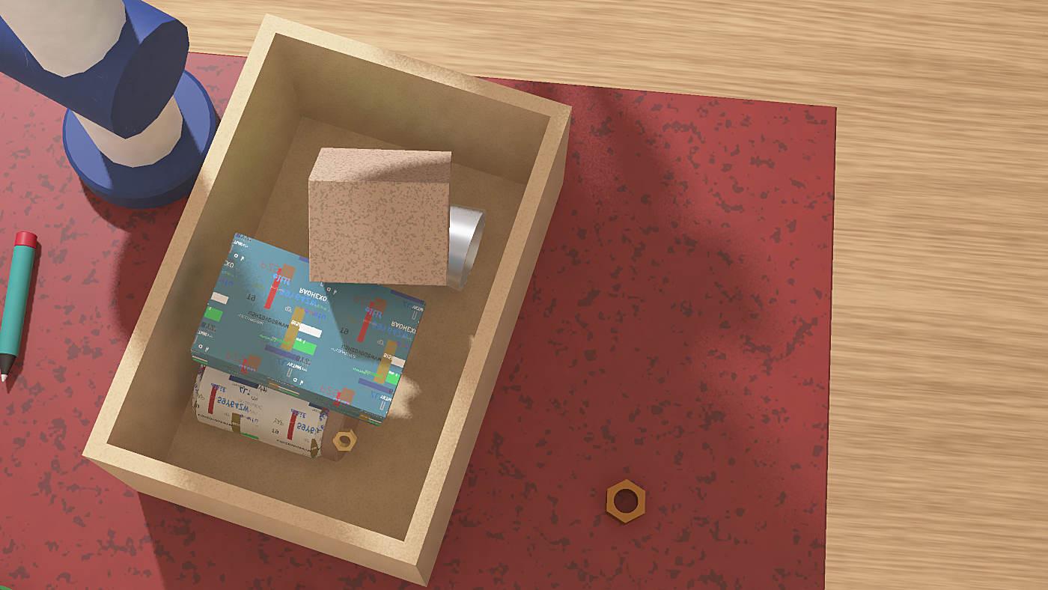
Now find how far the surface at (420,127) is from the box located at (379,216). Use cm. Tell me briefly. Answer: About 22 cm, straight-line.
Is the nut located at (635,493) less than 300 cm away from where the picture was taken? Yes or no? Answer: Yes
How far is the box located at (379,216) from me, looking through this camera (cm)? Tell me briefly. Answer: Maybe 106 cm.
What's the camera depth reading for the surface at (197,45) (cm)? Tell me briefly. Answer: The depth is 235 cm.
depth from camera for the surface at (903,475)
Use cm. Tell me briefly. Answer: Roughly 217 cm from the viewpoint.
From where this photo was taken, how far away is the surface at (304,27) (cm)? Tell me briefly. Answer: I'd say 117 cm.
